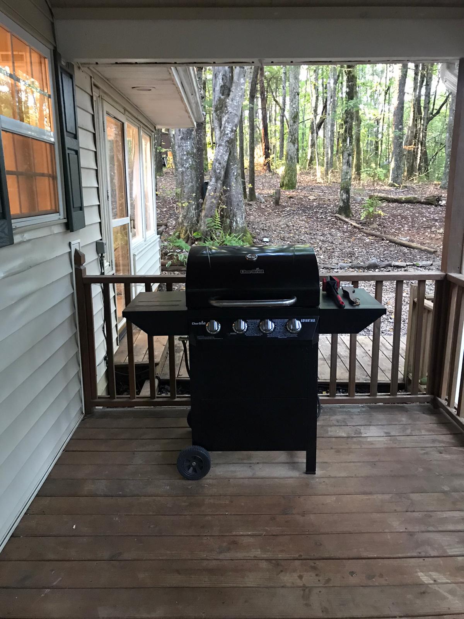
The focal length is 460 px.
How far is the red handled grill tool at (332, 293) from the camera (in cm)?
250.2
